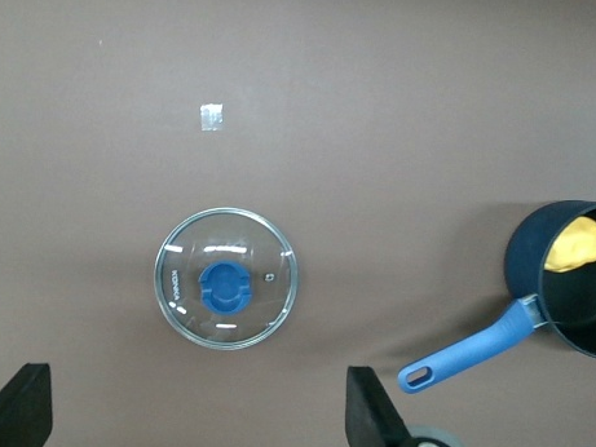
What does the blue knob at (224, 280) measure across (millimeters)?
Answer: 55 mm
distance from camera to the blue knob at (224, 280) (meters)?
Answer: 0.573 m
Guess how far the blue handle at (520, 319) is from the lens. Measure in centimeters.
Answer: 52.1 cm
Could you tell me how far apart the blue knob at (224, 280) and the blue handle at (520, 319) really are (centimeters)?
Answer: 31.7 cm
